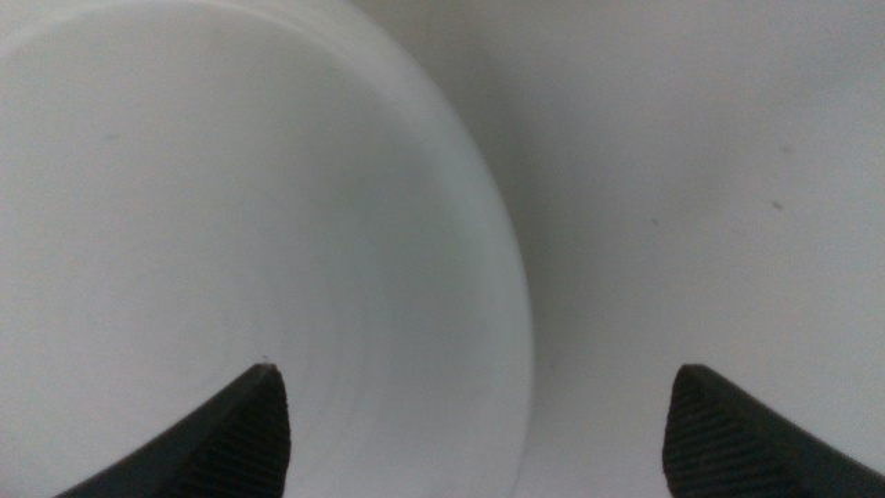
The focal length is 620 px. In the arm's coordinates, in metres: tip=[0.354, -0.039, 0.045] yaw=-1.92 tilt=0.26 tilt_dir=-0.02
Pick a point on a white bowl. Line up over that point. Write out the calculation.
White bowl: at (237, 237)
Going straight down, the gripper lands at: (479, 356)
Offset right in the picture ≈ -0.064 m
Offset up in the picture ≈ 0.031 m
Picture right, in the arm's axes = (cos(yaw), sin(yaw)) = (cos(-1.92), sin(-1.92)) = (-0.342, -0.940)
Picture up, in the arm's axes = (-sin(yaw), cos(yaw)) = (0.940, -0.342)
Move = offset right * picture right + offset up * picture up = -0.064 * (-0.342, -0.940) + 0.031 * (0.940, -0.342) = (0.051, 0.050) m
Target = tip + move = (0.354, -0.039) + (0.051, 0.050) = (0.405, 0.011) m
Length of the move = sqrt(0.051^2 + 0.050^2) = 0.071 m
Lined up before the move (within 0.02 m)? 0.071 >= 0.02, so no
